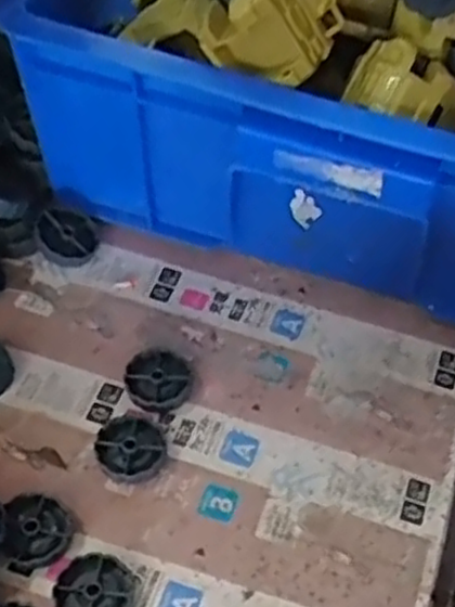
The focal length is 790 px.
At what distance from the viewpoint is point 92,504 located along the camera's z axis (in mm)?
430

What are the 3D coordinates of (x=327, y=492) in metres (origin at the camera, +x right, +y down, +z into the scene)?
(0.057, 0.107, 0.436)

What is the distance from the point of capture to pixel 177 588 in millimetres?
402

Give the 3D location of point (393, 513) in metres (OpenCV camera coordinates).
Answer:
(0.093, 0.118, 0.427)

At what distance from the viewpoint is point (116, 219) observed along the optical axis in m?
0.54

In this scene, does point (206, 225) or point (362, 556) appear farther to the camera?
point (206, 225)

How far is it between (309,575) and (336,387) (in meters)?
0.12

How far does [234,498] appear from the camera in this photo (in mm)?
433

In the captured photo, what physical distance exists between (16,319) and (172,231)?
11.4 centimetres

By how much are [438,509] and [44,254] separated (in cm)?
28.9

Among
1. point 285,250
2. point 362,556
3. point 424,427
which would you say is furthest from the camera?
point 285,250

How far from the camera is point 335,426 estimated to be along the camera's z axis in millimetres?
462

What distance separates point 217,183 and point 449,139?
14.6 centimetres

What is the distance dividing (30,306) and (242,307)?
0.429 feet

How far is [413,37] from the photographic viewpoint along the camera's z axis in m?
0.43

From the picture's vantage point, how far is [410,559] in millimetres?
411

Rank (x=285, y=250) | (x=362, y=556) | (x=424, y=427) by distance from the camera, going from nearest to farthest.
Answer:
(x=362, y=556)
(x=424, y=427)
(x=285, y=250)

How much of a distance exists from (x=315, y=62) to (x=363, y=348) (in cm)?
17.1

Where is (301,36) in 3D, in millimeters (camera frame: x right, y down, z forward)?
(39, -133, 417)

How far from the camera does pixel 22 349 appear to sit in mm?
490

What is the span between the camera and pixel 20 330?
1.632ft

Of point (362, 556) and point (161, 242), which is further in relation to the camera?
point (161, 242)

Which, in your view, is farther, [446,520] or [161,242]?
[161,242]
